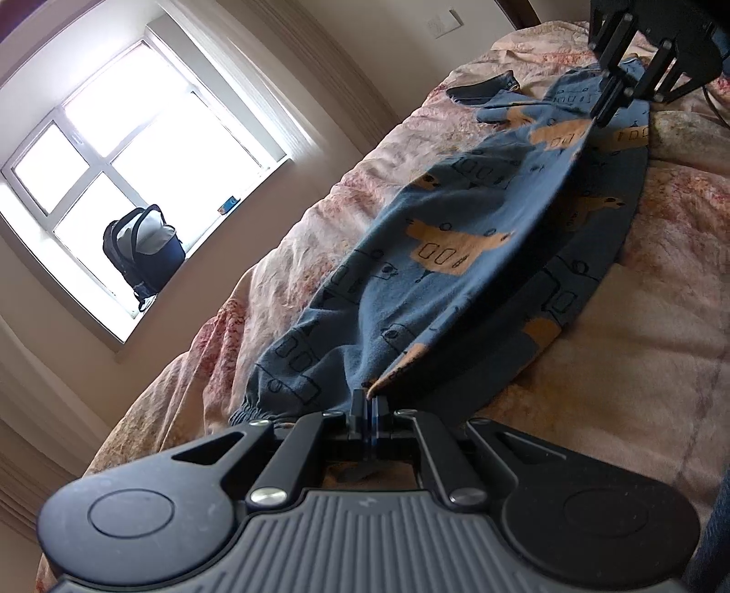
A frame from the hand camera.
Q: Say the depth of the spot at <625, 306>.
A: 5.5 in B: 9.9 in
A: A
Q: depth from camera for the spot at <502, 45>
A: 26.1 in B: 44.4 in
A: A
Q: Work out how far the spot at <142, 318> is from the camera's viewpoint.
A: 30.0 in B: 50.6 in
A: B
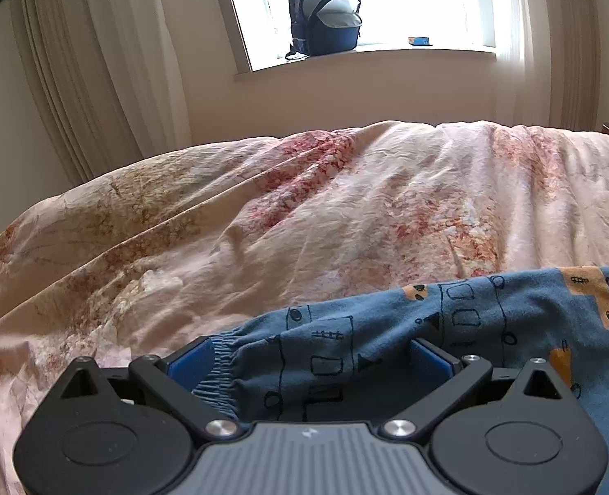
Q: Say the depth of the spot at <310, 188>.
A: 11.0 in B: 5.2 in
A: A
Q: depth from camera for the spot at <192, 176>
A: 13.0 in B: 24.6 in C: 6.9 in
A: A
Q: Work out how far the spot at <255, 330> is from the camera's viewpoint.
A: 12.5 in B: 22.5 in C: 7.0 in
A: C
